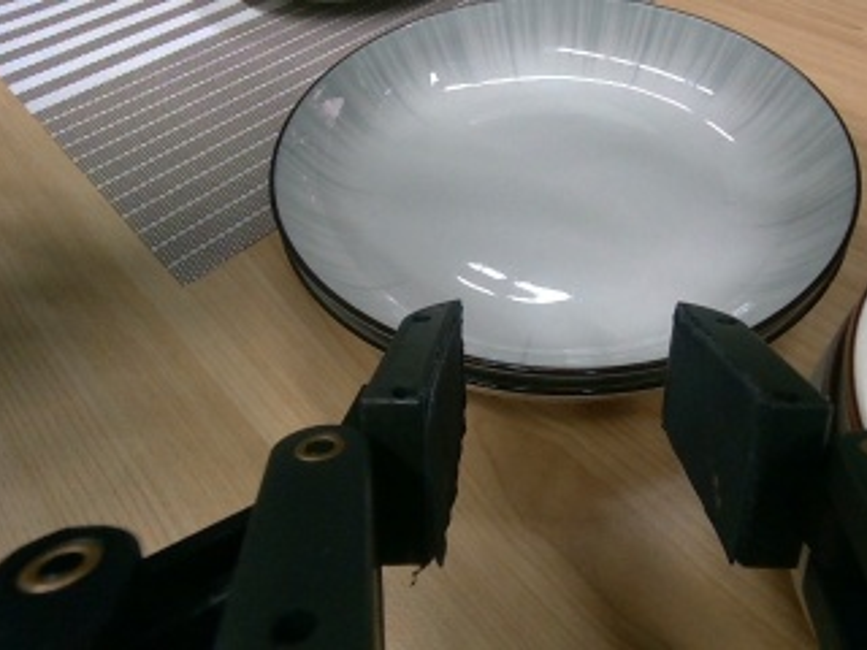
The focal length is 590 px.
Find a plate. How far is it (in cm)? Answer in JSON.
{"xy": [564, 174], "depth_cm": 21.7}
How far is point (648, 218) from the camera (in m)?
0.203
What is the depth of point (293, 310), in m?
0.197
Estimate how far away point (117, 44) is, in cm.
30.5
